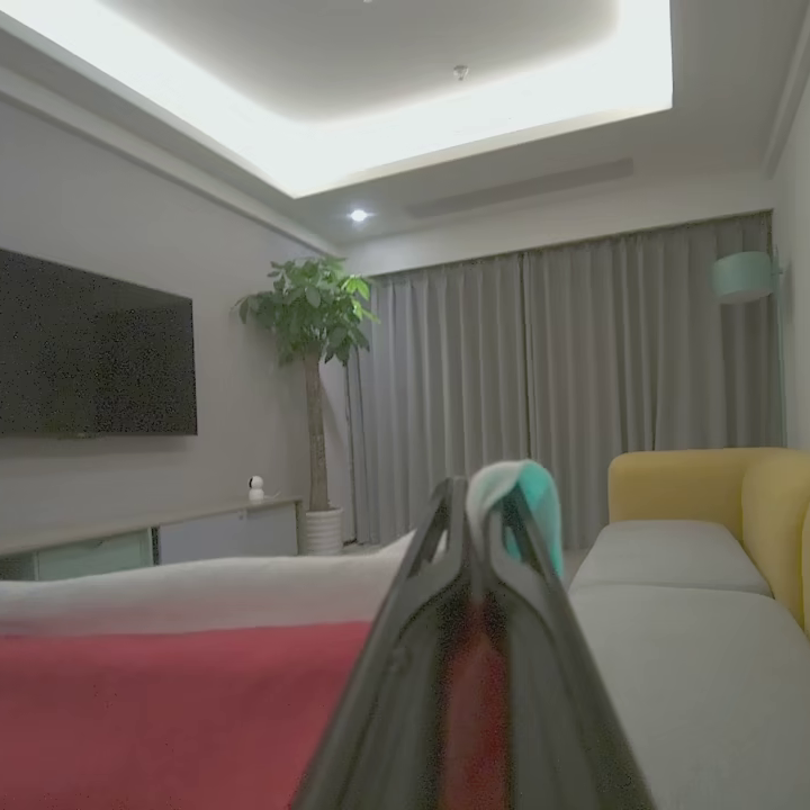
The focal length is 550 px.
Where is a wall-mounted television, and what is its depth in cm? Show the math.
Position in the image: (44, 347)
Edges: (45, 261), (47, 434)
Size in pixels = sqrt((47 - 45)**2 + (434 - 261)**2) = 173 px
True size ~ 71.3 cm
Distance = focal length * true size / size in pixels = 550 * 71.3 / 173 = 226.7 cm
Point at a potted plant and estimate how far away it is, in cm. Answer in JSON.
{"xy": [308, 311], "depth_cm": 340.5}
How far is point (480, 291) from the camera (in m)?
4.01
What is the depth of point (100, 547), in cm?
208.9
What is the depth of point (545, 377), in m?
3.87
